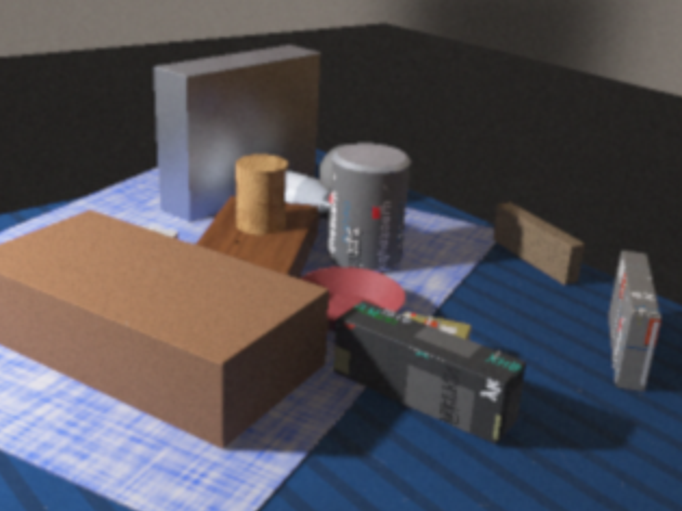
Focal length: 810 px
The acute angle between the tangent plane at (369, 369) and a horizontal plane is 90 degrees.
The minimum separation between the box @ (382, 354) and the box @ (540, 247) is 9.0 inches.
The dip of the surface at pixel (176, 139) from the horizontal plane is 90 degrees.
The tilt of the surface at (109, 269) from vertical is 90 degrees.
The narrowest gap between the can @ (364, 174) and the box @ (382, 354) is 5.5 inches.
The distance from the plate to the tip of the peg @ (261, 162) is 2.5 inches.
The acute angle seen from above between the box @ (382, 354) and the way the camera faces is 55 degrees.
